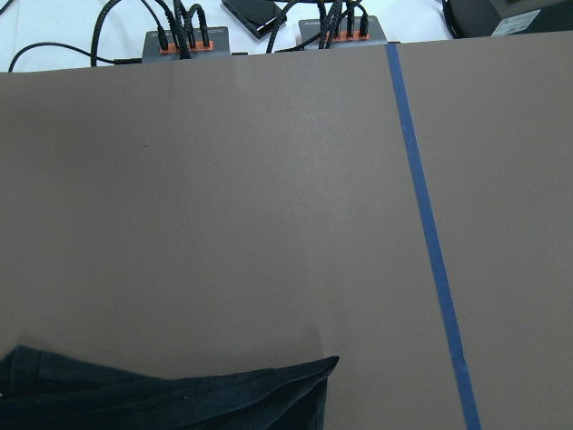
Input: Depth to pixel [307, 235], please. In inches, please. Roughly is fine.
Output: 13 in
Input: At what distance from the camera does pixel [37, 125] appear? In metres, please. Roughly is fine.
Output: 0.34 m
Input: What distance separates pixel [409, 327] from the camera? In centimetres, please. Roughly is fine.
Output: 30 cm
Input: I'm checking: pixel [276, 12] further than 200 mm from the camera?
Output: yes
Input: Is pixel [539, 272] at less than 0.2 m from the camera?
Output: no
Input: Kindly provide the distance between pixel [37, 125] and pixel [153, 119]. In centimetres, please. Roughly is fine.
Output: 9 cm
